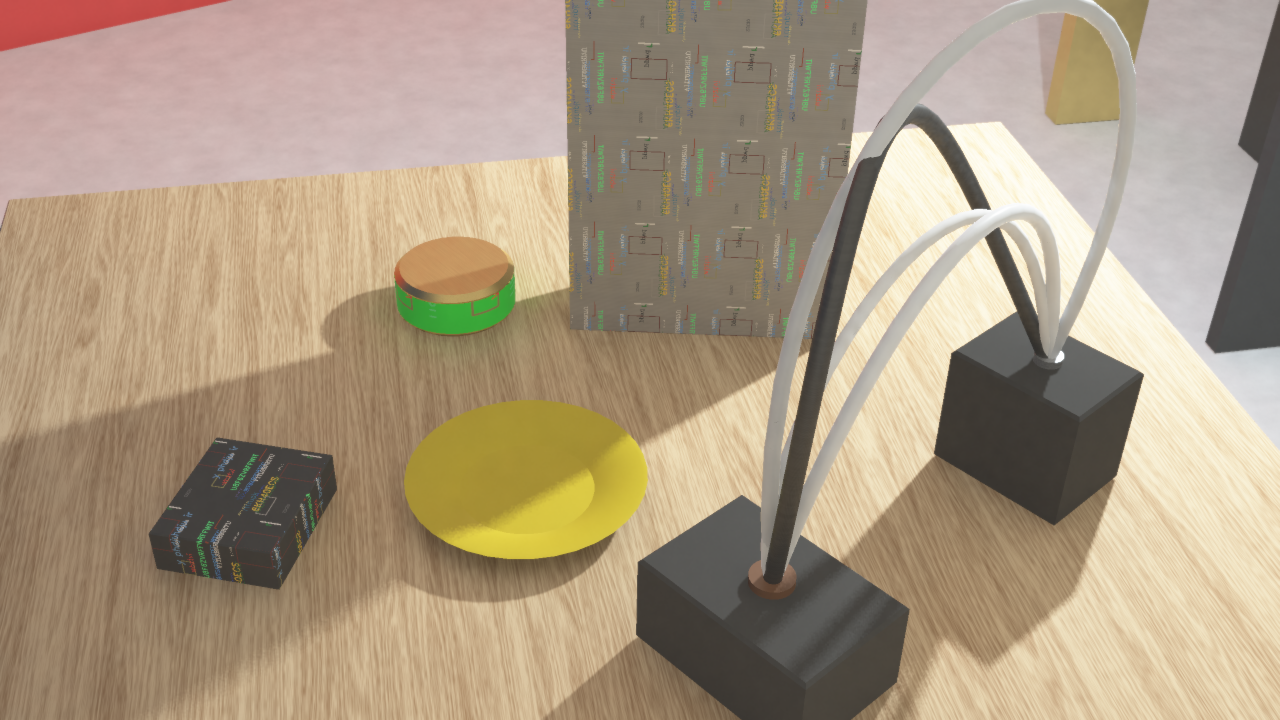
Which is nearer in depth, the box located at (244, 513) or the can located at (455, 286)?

box

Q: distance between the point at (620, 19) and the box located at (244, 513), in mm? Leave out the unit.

371

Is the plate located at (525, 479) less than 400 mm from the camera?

No.

